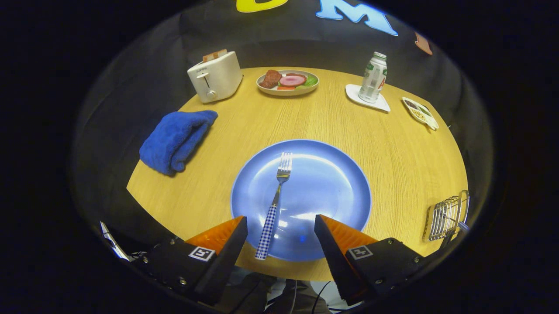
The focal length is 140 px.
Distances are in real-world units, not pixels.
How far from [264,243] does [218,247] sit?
7.0 cm

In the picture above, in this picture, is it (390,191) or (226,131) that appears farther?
(226,131)

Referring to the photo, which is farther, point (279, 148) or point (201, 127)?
point (201, 127)

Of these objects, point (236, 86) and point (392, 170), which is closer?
point (392, 170)

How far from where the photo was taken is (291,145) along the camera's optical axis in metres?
0.240

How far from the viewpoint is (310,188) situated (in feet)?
0.695

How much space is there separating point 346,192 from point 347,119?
0.207 meters

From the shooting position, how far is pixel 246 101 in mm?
375

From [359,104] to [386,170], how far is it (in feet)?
0.766

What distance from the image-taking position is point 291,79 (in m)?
0.381

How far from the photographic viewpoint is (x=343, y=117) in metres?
0.306

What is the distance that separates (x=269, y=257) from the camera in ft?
0.539

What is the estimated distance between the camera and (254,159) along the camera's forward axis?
22.1 cm

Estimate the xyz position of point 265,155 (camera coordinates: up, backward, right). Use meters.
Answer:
(0.014, -0.230, -0.028)

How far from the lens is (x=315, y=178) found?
0.721ft

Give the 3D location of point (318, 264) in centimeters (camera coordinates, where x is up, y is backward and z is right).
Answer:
(-17.0, -15.1, 5.2)

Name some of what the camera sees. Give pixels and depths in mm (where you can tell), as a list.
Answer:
- round wooden table [392,144]: 253 mm
- wire cutlery holder [447,213]
- bottle [373,77]: 256 mm
- fork [275,205]: 187 mm

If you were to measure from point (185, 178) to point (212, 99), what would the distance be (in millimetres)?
302
